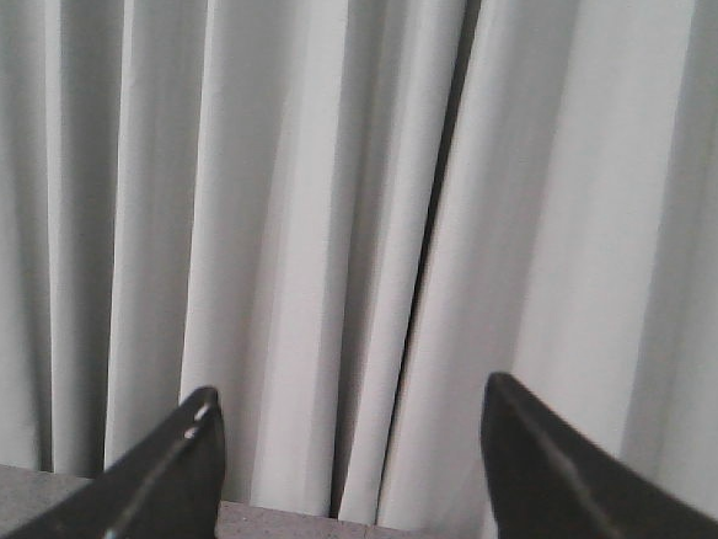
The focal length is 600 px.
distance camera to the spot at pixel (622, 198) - 23.2 in
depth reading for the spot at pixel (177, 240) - 27.5 in
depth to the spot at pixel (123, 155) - 25.4 in
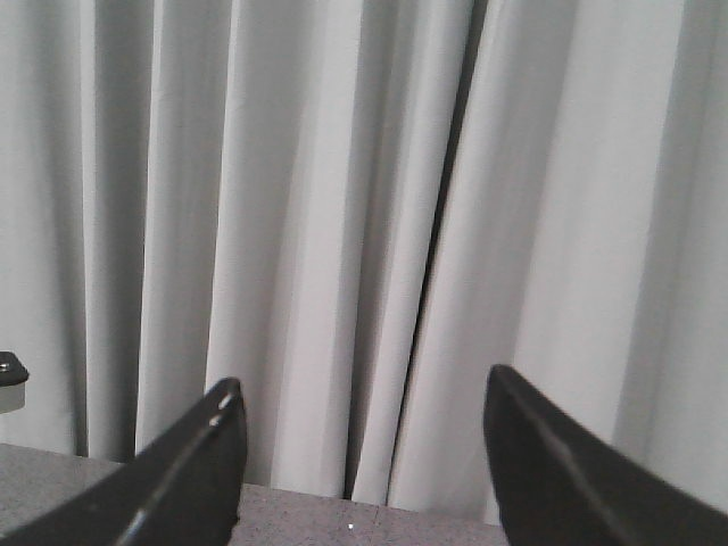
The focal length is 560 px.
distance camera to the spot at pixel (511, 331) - 26.1 in
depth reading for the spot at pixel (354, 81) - 23.1 in
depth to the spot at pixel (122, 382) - 28.9 in
